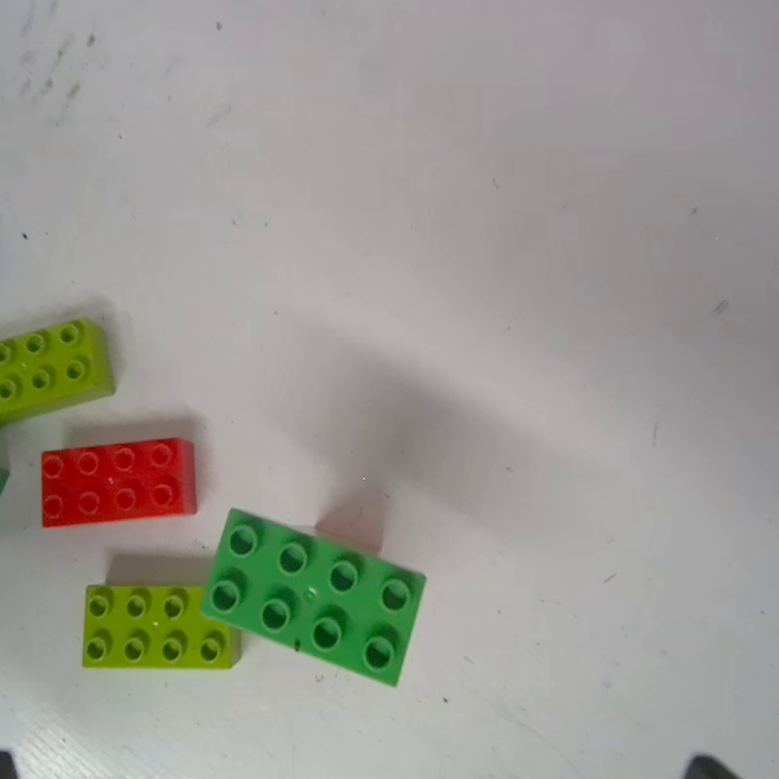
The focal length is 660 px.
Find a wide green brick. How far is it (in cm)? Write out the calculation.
Location: (329, 600)
Edges: (215, 560), (411, 631)
Size in the image = √((411 - 215)² + (631 - 560)²) = 208 px
Real size ≈ 6.3 cm
Distance = focal length × real size / size in the image = 660 × 6.3 / 208 = 20.0 cm
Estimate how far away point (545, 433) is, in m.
0.299
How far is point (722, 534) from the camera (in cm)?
28.7
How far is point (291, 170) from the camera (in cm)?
32.8
